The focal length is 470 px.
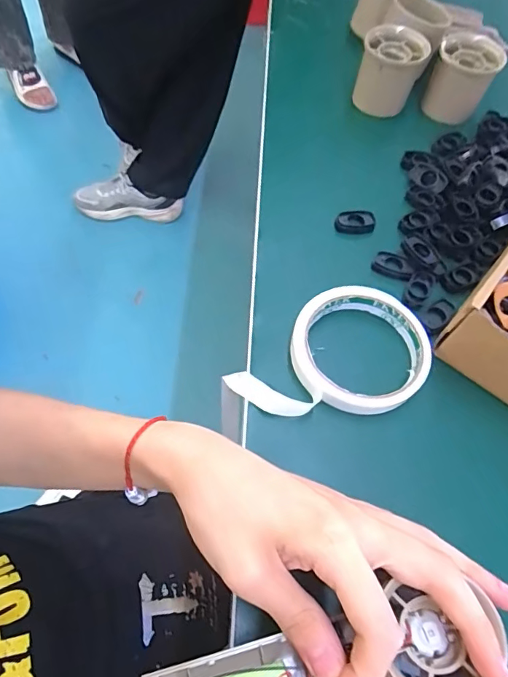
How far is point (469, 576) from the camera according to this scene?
0.218m

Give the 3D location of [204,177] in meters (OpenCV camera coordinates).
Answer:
(-0.128, -0.400, 1.222)

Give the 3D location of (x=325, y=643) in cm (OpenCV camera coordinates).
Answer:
(3.2, 13.6, 20.0)

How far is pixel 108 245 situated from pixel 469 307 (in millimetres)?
1147

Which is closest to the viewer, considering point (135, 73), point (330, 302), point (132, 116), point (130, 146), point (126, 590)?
point (330, 302)

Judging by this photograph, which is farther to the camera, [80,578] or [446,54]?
[446,54]

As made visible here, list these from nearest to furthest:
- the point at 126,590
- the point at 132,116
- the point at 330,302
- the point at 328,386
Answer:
the point at 328,386 → the point at 330,302 → the point at 126,590 → the point at 132,116

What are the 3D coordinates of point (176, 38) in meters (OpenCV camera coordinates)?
(-0.142, -0.539, 0.895)

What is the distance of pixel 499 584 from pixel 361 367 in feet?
0.536

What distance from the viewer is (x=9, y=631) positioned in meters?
0.300

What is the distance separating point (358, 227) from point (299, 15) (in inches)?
12.14

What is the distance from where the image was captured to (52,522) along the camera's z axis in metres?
0.424

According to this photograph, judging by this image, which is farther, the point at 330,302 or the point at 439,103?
the point at 439,103

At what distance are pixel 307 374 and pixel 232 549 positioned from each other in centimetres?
13.6

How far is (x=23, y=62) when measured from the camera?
1387mm

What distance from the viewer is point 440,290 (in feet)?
1.205

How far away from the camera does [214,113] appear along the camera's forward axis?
1119mm

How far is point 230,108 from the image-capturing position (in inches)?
44.75

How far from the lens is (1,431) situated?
0.903 ft

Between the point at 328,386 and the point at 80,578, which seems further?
the point at 80,578

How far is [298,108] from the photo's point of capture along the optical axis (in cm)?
46.1

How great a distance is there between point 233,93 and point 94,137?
1.578 ft

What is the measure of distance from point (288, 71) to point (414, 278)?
0.260 metres
